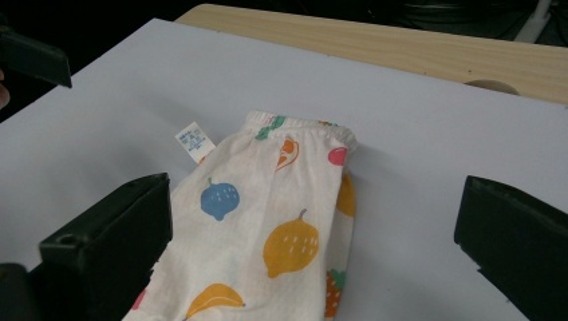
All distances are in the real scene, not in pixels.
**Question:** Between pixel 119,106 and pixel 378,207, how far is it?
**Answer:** 13.7 in

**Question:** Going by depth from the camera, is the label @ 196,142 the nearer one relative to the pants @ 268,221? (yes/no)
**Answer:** No

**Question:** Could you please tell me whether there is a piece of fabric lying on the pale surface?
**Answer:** Yes, there is.

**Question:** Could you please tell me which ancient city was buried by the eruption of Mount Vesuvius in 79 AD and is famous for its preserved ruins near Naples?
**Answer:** Pompeii

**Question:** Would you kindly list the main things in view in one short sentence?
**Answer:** There is a white fruit-print cloth item with a small tag, a pale tabletop, a light wood-coloured surface behind it, some cables in the dark background, and dark gripper parts at the edges.

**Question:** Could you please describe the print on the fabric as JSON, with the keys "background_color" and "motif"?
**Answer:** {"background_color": "white", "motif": "colourful fruit"}

